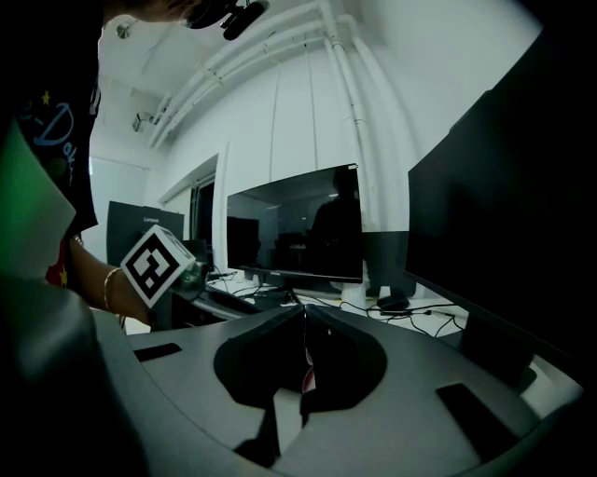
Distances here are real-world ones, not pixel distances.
What's the length of the vector from the spot at (193, 324) to the spot at (421, 210)?

about 49.2 centimetres

What's the length of the vector from the spot at (220, 287) to the spot at (329, 175)?

about 71.1 centimetres

What's the length of the vector from the spot at (191, 152) to the spot at (262, 207)?

about 175.7 centimetres

What distance separates the spot at (191, 152) from the camera?

about 134.7 centimetres

Camera-to-spot at (262, 207) range?

about 54.8 centimetres

